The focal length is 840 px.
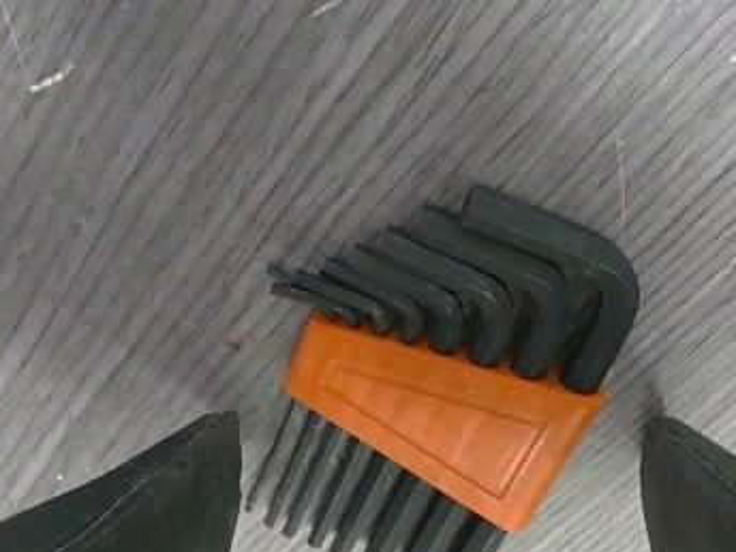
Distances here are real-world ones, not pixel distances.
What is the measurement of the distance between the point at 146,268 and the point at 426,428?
0.054m

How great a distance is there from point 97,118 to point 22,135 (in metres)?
0.013

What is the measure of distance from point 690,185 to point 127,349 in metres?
0.098

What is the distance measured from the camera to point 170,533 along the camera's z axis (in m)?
0.114

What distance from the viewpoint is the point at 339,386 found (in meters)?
0.141

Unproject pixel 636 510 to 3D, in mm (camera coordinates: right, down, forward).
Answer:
(50, 44, 151)

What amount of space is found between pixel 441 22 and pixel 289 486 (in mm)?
88

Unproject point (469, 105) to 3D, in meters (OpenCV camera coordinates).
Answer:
(0.015, -0.025, 0.125)

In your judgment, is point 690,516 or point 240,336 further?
point 240,336

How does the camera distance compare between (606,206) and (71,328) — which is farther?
(71,328)

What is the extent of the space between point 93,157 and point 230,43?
29 mm

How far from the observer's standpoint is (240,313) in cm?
14.5

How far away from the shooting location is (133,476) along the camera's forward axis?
0.372 ft

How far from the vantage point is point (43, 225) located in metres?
0.143

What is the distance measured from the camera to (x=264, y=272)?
14.1cm

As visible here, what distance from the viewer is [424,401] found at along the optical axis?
13.8 centimetres

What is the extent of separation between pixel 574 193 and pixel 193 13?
61 millimetres

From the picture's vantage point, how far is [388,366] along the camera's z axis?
5.44 inches

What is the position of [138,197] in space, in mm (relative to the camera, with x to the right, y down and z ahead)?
(-36, -12, 139)

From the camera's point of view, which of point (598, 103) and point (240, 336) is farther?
point (240, 336)

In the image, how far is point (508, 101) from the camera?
0.124 meters
